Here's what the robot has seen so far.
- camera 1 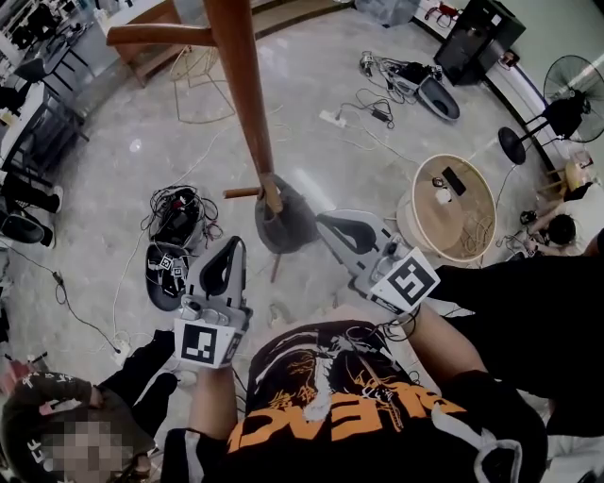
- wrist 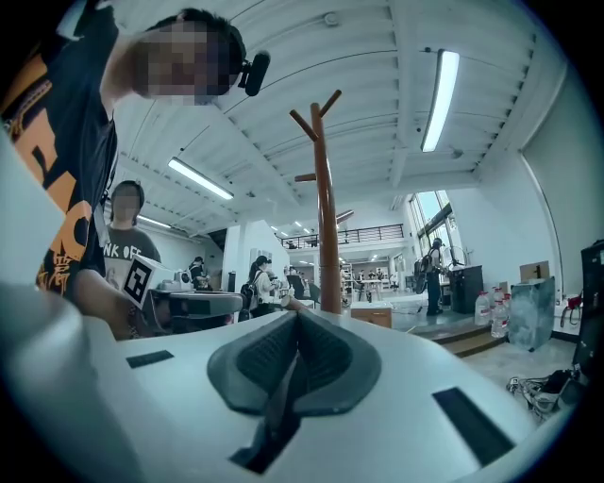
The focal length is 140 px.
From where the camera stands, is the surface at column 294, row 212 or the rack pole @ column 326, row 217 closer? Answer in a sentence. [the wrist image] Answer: When the surface at column 294, row 212 and the rack pole @ column 326, row 217 are compared by distance to the camera, the closer is the rack pole @ column 326, row 217.
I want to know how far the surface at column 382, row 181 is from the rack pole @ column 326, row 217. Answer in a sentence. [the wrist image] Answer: Measured in 3D, the distance from the surface at column 382, row 181 to the rack pole @ column 326, row 217 is 2.76 m.
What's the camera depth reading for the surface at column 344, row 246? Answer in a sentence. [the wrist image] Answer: The range from the camera to the surface at column 344, row 246 is 5.21 m.
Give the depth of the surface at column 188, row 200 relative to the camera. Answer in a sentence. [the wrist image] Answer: The depth at the surface at column 188, row 200 is 2.87 m.
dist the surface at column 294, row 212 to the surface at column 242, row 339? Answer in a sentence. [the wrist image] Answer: The surface at column 242, row 339 lies at a distance from the surface at column 294, row 212 of about 3.15 m.
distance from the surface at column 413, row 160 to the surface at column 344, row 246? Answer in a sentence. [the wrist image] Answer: distance from the surface at column 413, row 160 to the surface at column 344, row 246 is roughly 3.80 m
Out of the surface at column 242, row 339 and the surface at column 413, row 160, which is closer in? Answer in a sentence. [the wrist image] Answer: Of the surface at column 242, row 339 and the surface at column 413, row 160, the shallower in depth is the surface at column 242, row 339.
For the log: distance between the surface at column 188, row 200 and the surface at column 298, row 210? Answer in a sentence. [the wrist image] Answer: The vector from the surface at column 188, row 200 to the surface at column 298, row 210 has a length of 2.72 m.
